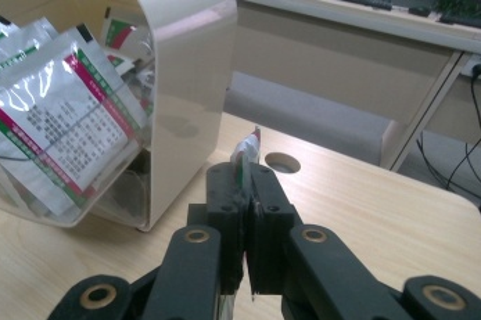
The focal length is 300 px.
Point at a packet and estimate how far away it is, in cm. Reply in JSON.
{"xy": [57, 114], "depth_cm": 15.1}
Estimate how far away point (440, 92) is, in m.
1.236
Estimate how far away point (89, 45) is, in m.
0.170
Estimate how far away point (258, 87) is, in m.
2.306
